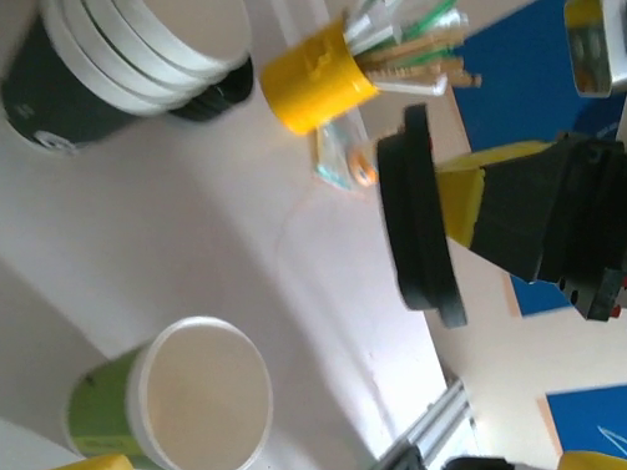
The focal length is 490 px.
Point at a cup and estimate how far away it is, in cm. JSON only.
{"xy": [181, 405], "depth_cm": 32.9}
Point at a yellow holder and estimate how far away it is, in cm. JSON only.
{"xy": [314, 84], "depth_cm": 52.5}
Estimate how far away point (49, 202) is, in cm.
32.7
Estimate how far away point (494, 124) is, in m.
0.706
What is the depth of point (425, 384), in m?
0.710
